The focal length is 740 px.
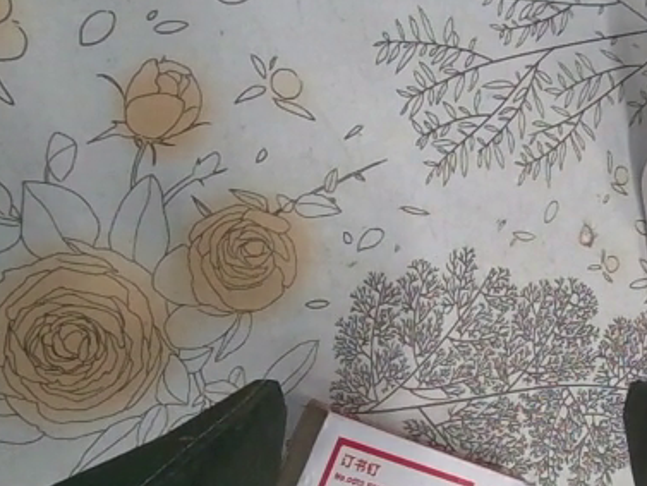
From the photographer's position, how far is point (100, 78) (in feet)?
0.577

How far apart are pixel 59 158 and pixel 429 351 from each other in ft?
0.336

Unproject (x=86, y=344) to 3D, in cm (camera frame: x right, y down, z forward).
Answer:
(-5.1, 2.3, 17.6)

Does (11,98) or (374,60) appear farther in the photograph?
(374,60)

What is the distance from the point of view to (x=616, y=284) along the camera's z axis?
0.226m

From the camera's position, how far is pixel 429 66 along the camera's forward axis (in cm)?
20.2

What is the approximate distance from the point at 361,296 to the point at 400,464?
4.5cm

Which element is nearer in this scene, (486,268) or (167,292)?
(167,292)

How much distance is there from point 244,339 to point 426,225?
57 mm

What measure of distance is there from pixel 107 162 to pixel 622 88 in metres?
0.152

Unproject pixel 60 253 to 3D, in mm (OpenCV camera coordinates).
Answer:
(-55, 3, 174)

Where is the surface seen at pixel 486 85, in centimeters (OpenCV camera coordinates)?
(4.7, -4.5, 20.8)

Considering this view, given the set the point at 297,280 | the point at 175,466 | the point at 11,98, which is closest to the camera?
the point at 175,466

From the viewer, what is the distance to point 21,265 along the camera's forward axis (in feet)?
0.562

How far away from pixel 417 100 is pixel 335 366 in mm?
74

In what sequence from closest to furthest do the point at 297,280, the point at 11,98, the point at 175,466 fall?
the point at 175,466 → the point at 11,98 → the point at 297,280

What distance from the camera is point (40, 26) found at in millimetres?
172

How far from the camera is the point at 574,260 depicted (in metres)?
0.220

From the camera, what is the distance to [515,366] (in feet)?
0.700

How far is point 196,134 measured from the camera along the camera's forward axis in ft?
0.599

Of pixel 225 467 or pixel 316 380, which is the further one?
pixel 316 380

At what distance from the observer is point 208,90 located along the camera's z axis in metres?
0.183
